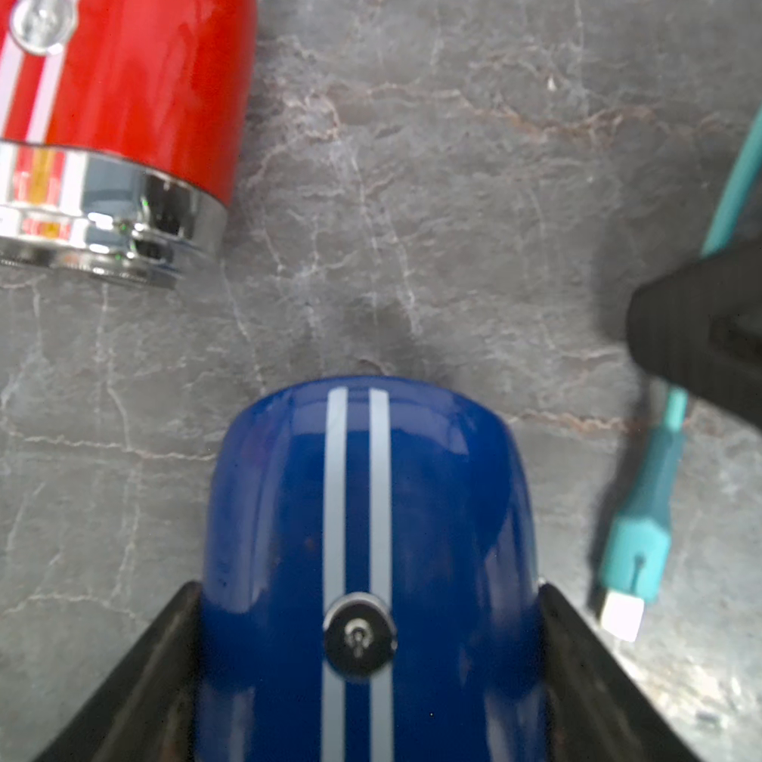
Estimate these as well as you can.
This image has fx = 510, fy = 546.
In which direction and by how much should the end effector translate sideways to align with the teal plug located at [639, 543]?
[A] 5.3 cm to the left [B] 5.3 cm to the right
B

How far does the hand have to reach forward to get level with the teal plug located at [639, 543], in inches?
0.3 in

